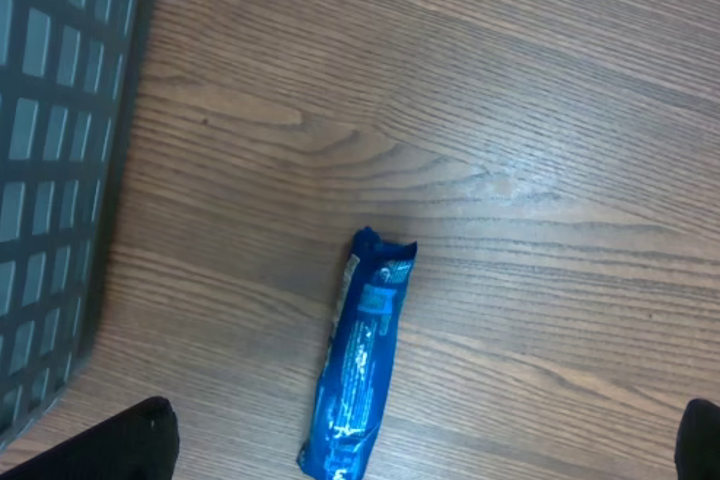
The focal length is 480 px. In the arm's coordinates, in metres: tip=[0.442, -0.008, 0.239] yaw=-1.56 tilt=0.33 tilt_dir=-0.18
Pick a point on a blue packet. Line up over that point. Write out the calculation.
Blue packet: at (381, 261)
Spot straight below the gripper: (397, 269)
Error right in the image ≈ -0.011 m
Error up in the image ≈ 0.004 m
Image right, in the arm's axes = (cos(yaw), sin(yaw)) = (cos(-1.56), sin(-1.56)) = (0.011, -1.000)
Image up, in the arm's axes = (-sin(yaw), cos(yaw)) = (1.000, 0.011)
Move = error right × image right + error up × image up = -0.011 × (0.011, -1.000) + 0.004 × (1.000, 0.011) = (0.004, 0.011) m
New position = tip + move = (0.442, -0.008) + (0.004, 0.011) = (0.446, 0.003) m
Length of the move = √(0.004² + 0.011²) = 0.012 m
Lined up before moving (within 0.02 m)? 0.012 < 0.02, so yes
